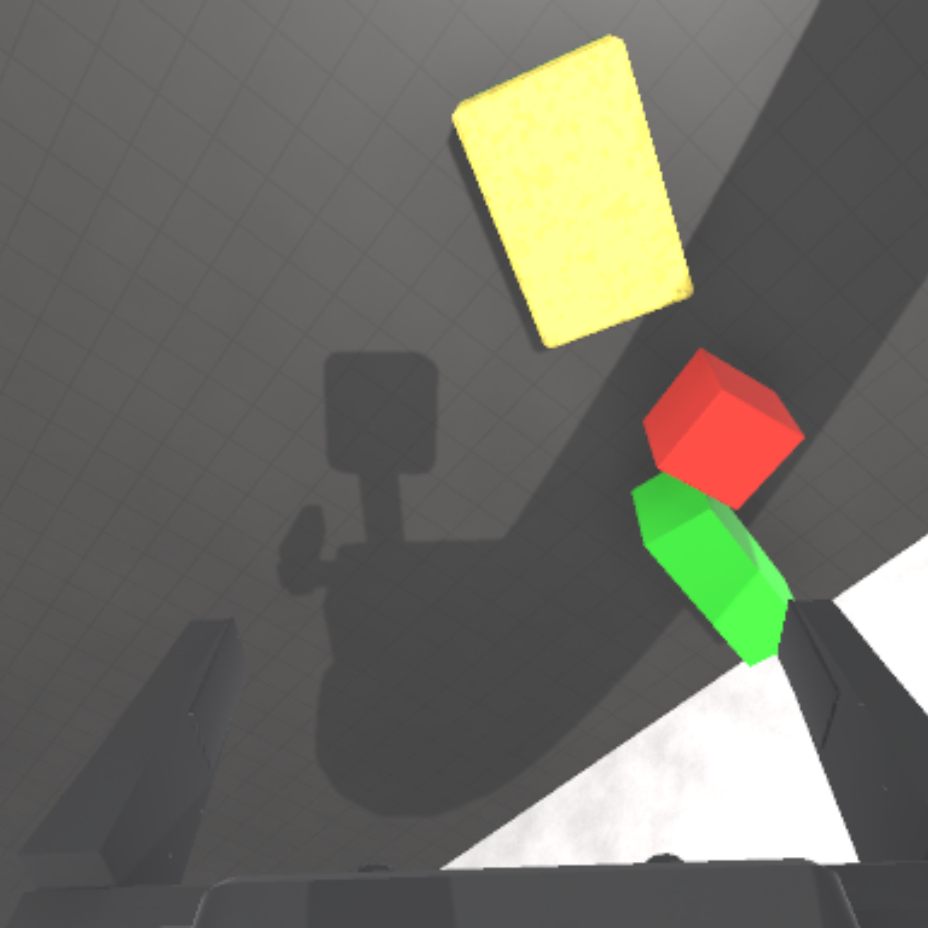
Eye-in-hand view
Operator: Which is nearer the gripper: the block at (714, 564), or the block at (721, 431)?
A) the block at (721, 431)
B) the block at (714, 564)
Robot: A
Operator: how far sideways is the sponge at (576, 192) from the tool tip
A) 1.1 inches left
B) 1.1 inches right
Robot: B
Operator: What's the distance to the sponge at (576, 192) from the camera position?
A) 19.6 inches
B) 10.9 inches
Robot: B
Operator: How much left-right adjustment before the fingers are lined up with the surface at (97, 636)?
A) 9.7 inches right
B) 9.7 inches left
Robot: B
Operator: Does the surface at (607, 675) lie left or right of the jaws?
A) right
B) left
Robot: A
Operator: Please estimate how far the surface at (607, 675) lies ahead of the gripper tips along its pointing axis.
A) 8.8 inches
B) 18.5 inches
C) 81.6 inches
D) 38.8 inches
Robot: A
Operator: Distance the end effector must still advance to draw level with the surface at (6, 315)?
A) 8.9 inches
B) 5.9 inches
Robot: A
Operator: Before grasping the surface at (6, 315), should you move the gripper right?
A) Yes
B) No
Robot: B
